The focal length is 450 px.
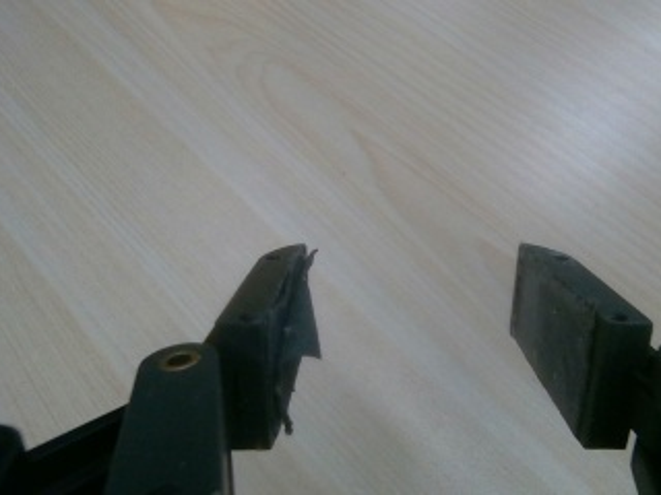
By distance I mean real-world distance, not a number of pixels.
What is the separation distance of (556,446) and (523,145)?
15.7 cm

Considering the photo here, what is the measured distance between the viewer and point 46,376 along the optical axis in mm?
171

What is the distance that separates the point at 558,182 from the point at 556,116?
0.05m

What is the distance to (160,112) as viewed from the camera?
238 millimetres

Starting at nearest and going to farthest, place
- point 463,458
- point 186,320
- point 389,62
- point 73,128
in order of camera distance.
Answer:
1. point 463,458
2. point 186,320
3. point 73,128
4. point 389,62

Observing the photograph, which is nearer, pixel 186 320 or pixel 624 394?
pixel 624 394

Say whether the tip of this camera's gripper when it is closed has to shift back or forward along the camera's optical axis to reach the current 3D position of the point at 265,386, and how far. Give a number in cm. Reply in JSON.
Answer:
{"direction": "back", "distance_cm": 3.9}

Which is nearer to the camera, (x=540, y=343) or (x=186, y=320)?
(x=540, y=343)

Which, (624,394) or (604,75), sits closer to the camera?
(624,394)

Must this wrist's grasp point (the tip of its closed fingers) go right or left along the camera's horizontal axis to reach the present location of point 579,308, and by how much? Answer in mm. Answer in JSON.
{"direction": "right", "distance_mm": 23}

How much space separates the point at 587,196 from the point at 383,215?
113mm

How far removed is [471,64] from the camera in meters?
0.28

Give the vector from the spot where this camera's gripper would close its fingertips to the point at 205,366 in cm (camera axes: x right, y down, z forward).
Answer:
(-3.7, 1.1, -4.4)

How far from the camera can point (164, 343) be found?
7.05 inches

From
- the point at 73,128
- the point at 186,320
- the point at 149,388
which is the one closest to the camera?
the point at 149,388

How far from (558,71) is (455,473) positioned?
252 mm

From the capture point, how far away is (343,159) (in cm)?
22.9

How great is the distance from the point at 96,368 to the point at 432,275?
13.9 centimetres

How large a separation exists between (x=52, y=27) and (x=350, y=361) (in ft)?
0.82

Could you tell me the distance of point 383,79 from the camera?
0.858 ft

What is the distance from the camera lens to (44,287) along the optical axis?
188mm

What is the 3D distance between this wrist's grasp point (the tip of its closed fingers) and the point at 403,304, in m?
0.08

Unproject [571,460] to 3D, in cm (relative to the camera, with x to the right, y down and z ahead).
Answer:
(9.2, 8.2, 16.3)

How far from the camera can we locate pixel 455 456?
16.3 centimetres

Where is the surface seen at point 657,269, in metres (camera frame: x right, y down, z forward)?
(0.162, 0.011, 0.207)

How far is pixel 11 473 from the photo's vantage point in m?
0.06

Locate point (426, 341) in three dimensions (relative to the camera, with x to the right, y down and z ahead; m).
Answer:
(0.040, 0.039, 0.184)
